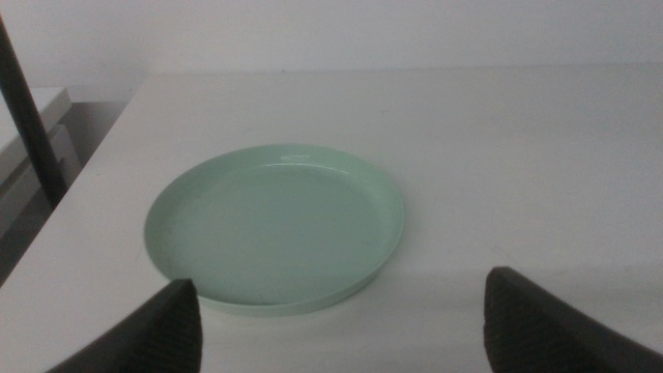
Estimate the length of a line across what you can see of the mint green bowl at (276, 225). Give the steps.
Physical span ≈ 17.6 cm
Edges: (144, 230), (402, 230)
Span in the image = 402 − 144 = 258 px
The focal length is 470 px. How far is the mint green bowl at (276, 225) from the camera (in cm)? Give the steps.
Depth = focal length × physical span / span in the image = 470 × 17.6 / 258 = 32.1 cm
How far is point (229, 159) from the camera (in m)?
0.400
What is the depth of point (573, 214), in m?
0.350
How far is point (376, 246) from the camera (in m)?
0.323
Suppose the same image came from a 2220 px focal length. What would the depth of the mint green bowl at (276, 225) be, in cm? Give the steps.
Depth = focal length × physical span / span in the image = 2220 × 17.6 / 258 = 151.4 cm
